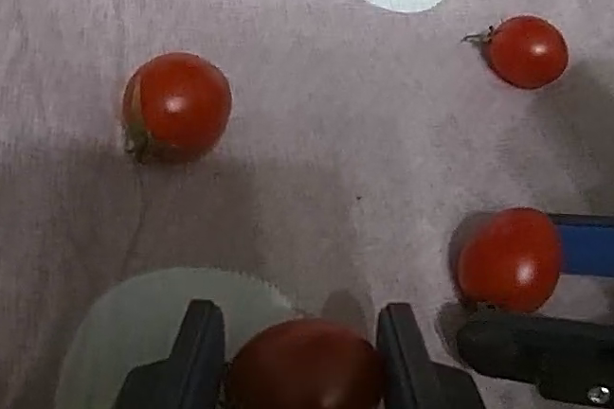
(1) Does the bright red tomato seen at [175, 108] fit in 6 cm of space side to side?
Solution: yes
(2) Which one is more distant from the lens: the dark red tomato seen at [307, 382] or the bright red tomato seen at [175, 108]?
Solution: bright red tomato
